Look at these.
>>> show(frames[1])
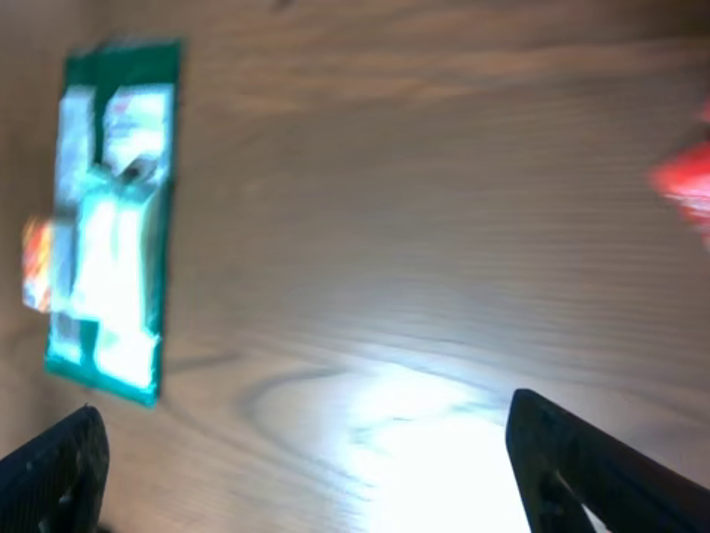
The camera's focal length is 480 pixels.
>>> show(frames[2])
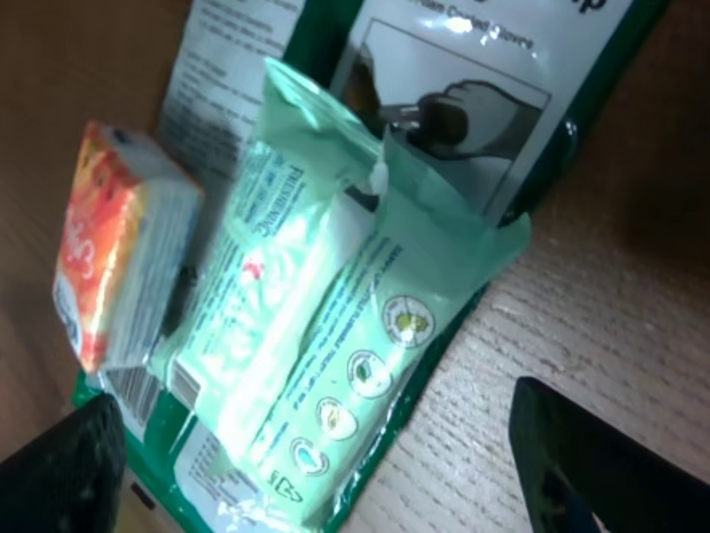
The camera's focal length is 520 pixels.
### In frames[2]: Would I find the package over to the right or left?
left

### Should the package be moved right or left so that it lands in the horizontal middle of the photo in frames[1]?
right

